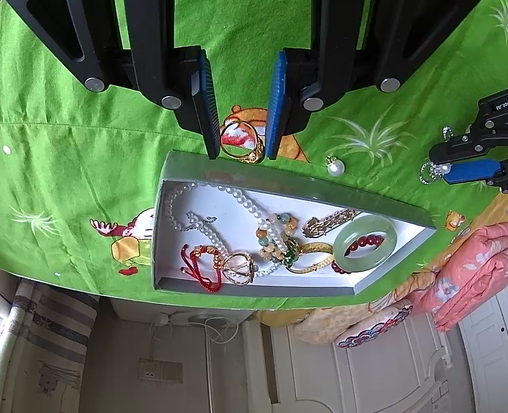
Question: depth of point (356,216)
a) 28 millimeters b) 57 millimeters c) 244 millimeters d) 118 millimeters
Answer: c)

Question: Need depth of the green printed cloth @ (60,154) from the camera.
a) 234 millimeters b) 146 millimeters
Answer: b)

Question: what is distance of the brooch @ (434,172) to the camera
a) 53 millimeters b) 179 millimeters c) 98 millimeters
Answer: b)

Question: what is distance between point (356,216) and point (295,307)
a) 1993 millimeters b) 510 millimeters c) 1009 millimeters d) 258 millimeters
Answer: d)

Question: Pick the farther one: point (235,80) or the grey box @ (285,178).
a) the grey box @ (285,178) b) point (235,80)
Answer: a)

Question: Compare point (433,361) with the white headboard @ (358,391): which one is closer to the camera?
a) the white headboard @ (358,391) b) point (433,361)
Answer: a)

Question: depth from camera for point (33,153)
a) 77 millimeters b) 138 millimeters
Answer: b)

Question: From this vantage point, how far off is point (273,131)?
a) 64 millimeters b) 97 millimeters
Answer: b)

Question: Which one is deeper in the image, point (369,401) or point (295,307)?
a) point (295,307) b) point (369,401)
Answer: b)

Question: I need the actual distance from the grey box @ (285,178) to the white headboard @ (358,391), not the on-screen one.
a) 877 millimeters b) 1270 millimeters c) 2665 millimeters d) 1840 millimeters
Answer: b)

